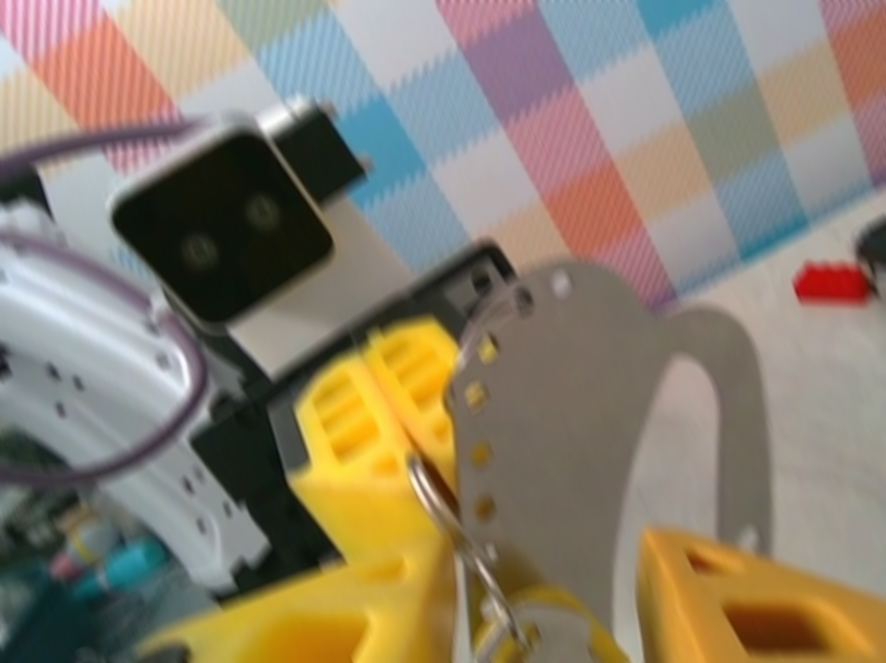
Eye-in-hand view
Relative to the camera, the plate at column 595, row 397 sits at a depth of 0.119m.
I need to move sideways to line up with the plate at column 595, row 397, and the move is 0.009m right.
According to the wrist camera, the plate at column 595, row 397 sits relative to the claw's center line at 0.007m up.
